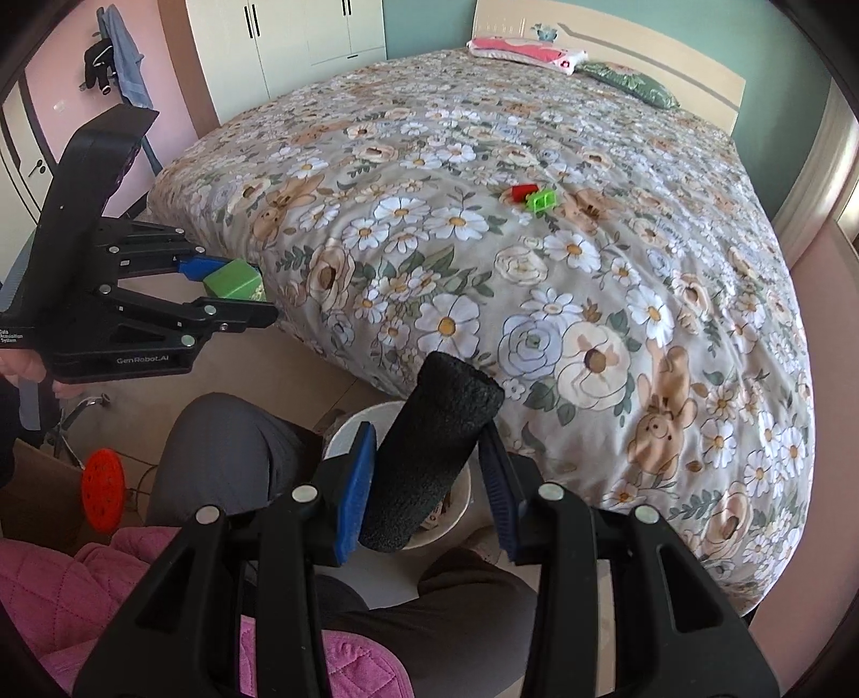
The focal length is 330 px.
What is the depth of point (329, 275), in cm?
40.4
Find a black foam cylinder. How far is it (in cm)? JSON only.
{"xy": [435, 451], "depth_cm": 11.0}
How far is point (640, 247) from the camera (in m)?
0.390
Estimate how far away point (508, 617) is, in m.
0.258
